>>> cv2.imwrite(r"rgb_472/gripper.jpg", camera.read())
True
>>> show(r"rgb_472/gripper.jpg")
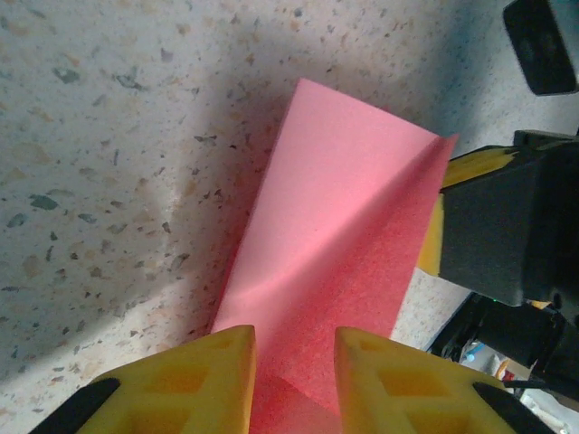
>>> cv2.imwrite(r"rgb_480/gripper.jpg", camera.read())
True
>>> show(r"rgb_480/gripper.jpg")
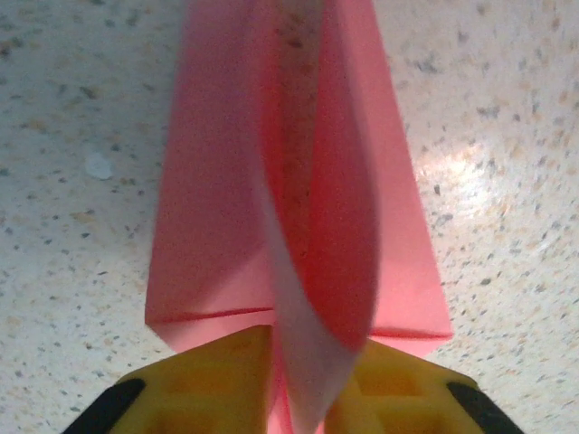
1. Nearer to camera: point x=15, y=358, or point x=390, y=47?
Point x=390, y=47
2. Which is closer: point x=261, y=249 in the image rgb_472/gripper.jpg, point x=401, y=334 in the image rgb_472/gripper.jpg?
Point x=261, y=249 in the image rgb_472/gripper.jpg
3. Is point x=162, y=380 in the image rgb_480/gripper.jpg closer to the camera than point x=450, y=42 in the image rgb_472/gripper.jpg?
Yes
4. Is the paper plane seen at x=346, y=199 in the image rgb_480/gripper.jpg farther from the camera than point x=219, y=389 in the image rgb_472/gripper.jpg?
Yes
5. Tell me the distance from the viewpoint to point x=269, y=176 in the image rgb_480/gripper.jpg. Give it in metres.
0.103 meters
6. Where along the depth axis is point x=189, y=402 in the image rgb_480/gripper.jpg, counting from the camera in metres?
0.059 meters
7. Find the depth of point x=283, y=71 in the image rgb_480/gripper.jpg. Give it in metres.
0.089 meters
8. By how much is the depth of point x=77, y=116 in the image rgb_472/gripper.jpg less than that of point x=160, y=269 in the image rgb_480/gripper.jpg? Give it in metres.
0.043 meters
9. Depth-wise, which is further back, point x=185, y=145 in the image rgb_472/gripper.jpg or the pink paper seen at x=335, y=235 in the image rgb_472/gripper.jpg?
The pink paper seen at x=335, y=235 in the image rgb_472/gripper.jpg
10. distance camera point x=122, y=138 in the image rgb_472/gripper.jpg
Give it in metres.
0.080 meters
